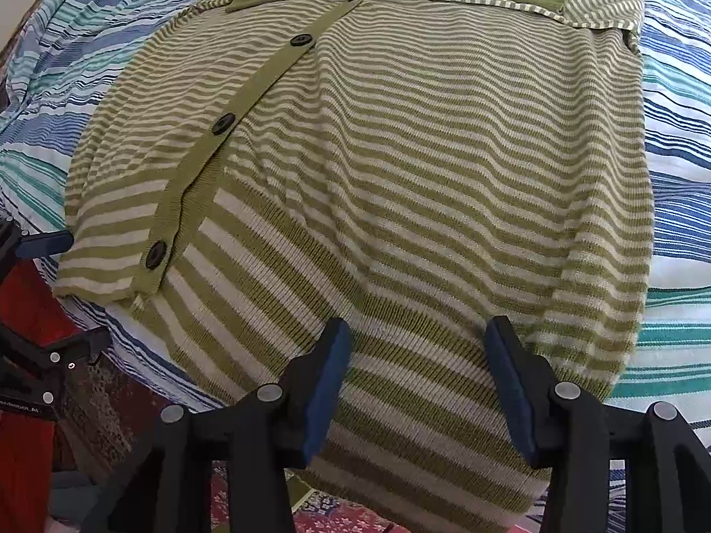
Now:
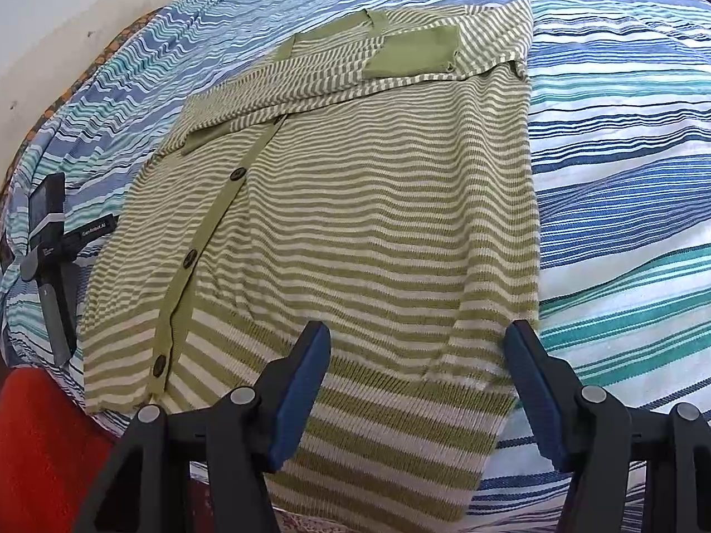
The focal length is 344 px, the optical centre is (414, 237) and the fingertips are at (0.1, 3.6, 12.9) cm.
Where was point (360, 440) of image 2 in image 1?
[437, 412]
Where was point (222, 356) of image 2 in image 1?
[250, 260]
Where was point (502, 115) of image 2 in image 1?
[616, 79]
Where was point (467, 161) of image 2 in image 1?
[589, 114]
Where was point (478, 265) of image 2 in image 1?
[589, 234]
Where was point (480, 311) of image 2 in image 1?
[587, 286]
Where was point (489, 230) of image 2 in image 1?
[605, 197]
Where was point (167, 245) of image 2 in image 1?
[192, 102]
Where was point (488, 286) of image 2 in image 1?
[598, 260]
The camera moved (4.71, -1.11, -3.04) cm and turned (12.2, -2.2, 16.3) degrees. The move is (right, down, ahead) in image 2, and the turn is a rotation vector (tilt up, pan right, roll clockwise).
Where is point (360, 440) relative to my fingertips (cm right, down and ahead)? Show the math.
Same point in image 1: (437, 412)
Lens distortion: too large to triangulate
Depth by eye ≈ 11.3 cm
Right of the camera ≈ -2.1 cm
Down from the camera ≈ 7.7 cm
Offset = (right, down, depth) - fingertips = (-2.1, 7.7, 11.3) - (0.1, 3.6, 12.9) = (-2.2, 4.1, -1.6) cm
Would closing now pinch that exact spot? no
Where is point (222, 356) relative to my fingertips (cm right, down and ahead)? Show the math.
Same point in image 1: (250, 260)
Lens distortion: too large to triangulate
Depth by eye ≈ 14.8 cm
Right of the camera ≈ -9.8 cm
Down from the camera ≈ 6.1 cm
Offset = (right, down, depth) - fingertips = (-9.8, 6.1, 14.8) - (0.1, 3.6, 12.9) = (-9.9, 2.5, 1.9) cm
Would closing now pinch that exact spot? no
